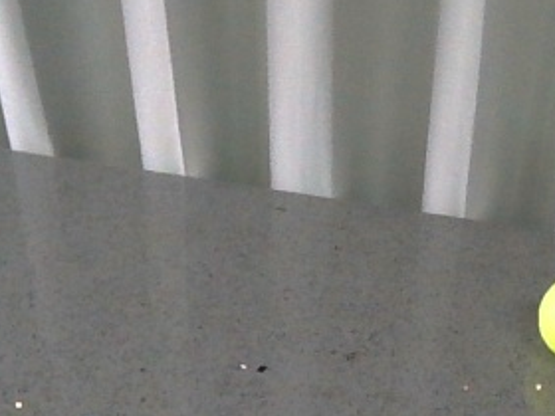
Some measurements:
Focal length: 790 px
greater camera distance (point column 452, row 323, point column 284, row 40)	Point column 284, row 40
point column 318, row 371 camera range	0.542 m
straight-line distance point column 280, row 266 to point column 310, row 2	0.229 m
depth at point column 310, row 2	0.704 m
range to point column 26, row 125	0.881 m
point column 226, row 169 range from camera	0.820 m
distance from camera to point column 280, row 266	0.674 m
